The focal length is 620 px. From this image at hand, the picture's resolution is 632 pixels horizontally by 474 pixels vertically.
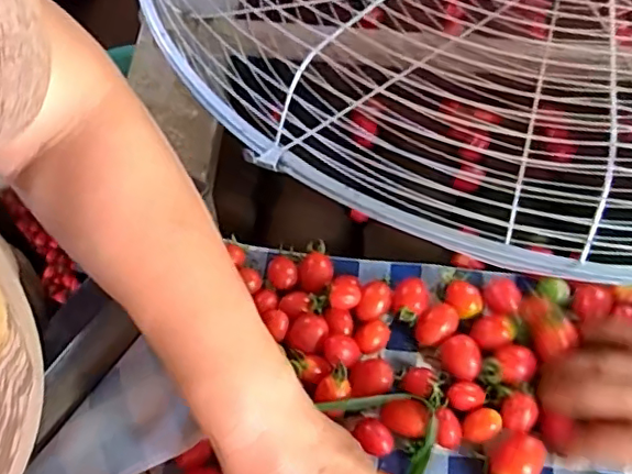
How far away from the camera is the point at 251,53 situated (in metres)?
0.566

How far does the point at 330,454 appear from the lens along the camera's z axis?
33.4cm

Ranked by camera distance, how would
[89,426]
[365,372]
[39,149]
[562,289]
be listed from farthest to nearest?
1. [562,289]
2. [365,372]
3. [89,426]
4. [39,149]

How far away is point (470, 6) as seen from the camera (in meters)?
0.603

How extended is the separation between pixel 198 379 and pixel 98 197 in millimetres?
103

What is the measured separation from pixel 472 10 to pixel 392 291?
288mm

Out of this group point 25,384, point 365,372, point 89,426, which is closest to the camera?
point 25,384

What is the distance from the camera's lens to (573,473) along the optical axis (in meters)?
0.430

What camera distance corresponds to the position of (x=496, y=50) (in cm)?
56.6

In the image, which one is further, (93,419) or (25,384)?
(93,419)

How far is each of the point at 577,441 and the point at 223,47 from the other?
428 mm

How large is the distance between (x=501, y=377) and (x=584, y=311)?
89 mm

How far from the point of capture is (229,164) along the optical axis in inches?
22.29

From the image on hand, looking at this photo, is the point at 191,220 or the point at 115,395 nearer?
the point at 191,220

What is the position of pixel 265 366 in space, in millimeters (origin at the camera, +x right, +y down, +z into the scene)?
(-26, 67, 317)

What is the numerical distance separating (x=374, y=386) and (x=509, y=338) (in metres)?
0.107

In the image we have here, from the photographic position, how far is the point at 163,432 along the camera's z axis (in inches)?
14.75

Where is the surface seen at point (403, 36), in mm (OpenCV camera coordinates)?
(79, -179, 592)

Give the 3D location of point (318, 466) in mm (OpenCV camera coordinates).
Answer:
(1, 125, 328)

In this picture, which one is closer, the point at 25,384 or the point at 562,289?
the point at 25,384

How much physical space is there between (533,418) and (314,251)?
20.0cm

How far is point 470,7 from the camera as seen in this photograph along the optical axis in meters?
0.602

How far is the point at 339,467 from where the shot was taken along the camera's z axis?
33.5 cm
